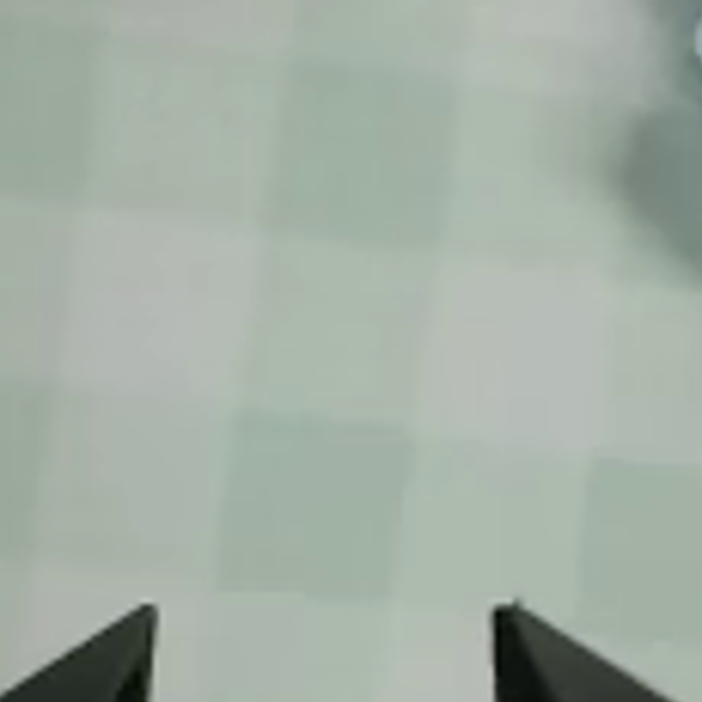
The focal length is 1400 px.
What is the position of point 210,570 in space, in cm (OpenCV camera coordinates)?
(-3.2, 5.0, 31.6)

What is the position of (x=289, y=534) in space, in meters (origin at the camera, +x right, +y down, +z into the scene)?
(-0.014, 0.042, 0.318)

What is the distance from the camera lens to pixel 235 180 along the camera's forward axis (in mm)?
321

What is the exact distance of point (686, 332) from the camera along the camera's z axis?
0.33 m

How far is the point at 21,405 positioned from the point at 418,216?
0.330 ft

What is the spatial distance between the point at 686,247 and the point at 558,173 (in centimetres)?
3.5

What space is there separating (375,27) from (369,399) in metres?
0.09

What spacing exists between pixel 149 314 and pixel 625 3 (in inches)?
5.24

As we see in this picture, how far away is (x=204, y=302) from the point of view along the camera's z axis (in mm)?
319

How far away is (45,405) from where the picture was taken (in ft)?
1.03

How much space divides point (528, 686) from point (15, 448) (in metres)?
0.17

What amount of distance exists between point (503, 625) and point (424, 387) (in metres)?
0.14

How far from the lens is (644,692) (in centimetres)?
16.2

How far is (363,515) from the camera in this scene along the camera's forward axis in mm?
320

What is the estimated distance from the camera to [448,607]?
321 mm

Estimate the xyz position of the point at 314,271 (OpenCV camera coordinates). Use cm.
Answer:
(-0.8, -1.8, 32.2)

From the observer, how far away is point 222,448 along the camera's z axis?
318mm

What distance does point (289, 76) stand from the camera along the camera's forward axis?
1.060 ft
